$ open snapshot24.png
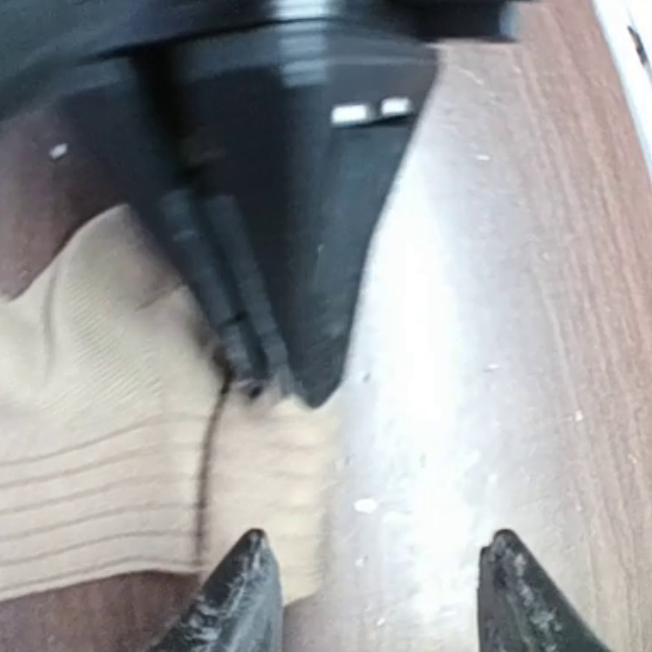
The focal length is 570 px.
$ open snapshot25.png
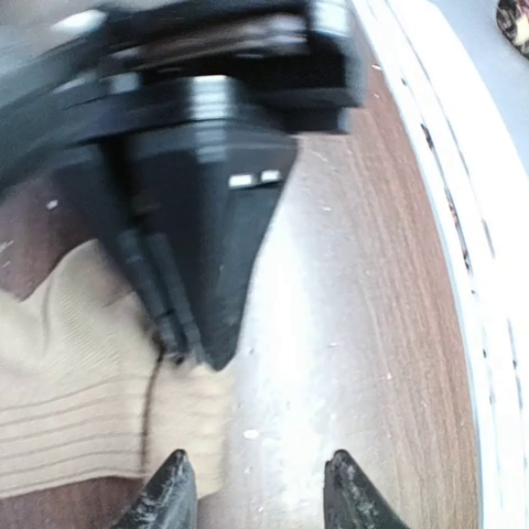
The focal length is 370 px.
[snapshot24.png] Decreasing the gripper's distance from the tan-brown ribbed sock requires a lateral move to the left.
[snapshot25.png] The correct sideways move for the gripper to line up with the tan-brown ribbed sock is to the left.
